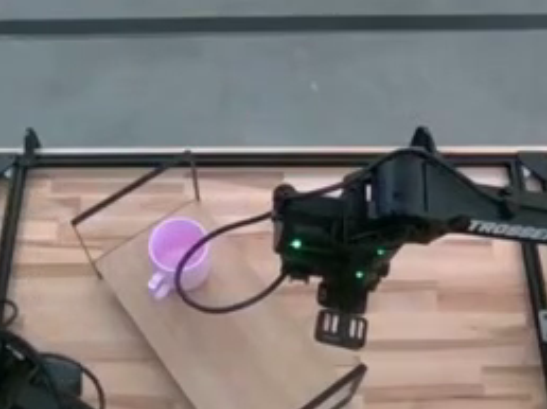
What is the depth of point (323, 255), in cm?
73.4
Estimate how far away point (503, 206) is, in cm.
62.3
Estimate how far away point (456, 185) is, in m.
0.62
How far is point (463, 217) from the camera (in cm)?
61.2
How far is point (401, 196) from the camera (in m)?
0.60
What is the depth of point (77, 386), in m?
0.81
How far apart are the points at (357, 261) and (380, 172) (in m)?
0.12
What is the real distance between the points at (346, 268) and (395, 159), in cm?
15.1
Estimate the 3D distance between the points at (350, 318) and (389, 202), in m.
0.18
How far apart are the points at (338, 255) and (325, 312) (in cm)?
6.7
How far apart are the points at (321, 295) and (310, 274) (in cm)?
5.8
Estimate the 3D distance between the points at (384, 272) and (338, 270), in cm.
5.2
